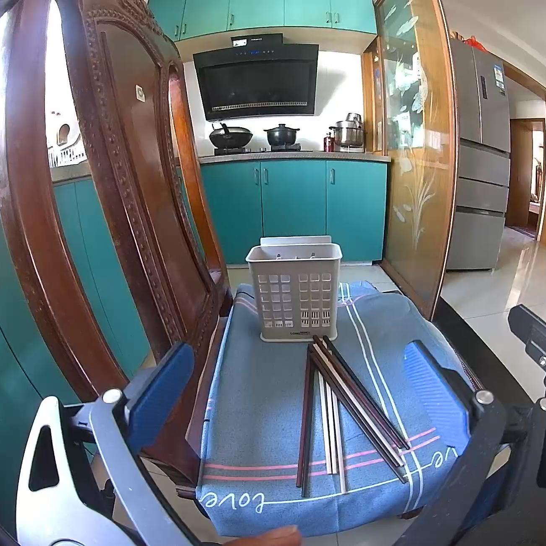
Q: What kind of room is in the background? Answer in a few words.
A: A home kitchen
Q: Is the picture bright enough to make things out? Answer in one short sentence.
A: Yes, the scene is well lit and easy to make out.
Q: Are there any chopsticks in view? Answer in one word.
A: Yes
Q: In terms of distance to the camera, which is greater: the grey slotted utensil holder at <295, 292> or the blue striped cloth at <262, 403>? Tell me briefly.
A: The grey slotted utensil holder, it's more distant.
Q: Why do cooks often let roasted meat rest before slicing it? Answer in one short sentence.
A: Resting helps the meat hold on to its juices when it is cut.
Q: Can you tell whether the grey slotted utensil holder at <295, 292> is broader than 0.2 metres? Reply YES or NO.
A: NO.
